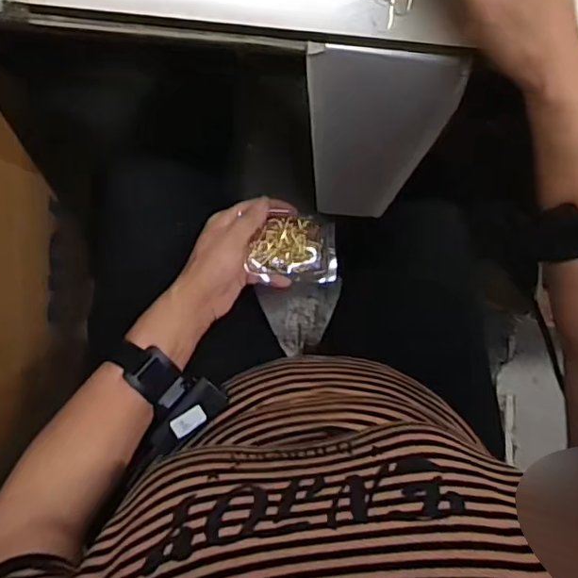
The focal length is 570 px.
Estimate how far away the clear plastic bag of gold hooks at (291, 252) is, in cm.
54.5
